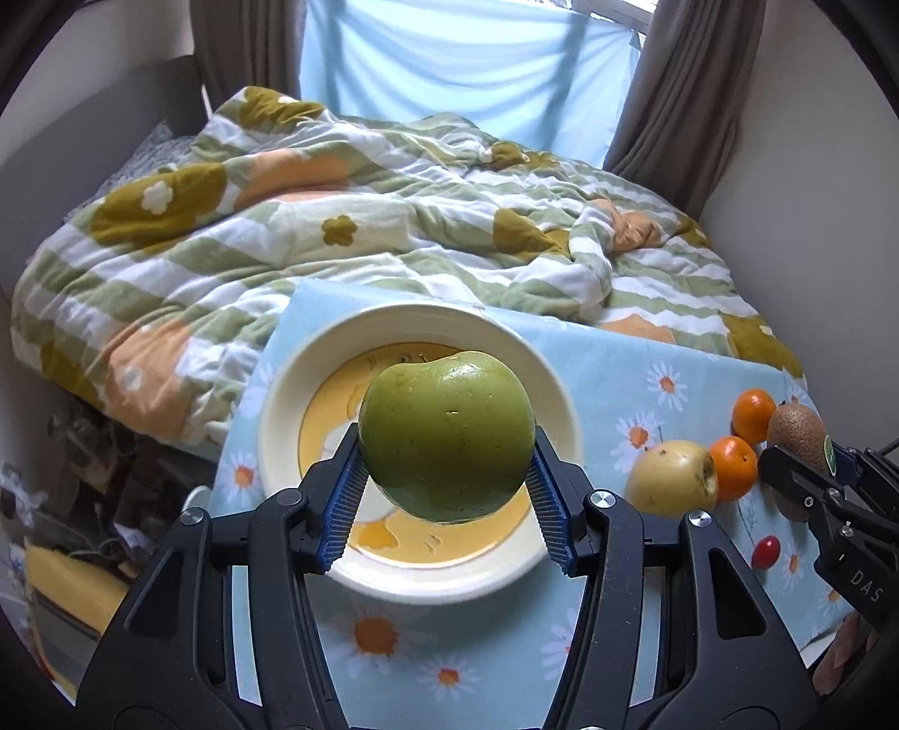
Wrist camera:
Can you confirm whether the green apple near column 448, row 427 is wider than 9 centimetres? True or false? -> false
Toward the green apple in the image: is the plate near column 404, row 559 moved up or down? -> up
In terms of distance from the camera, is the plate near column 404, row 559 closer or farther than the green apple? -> farther
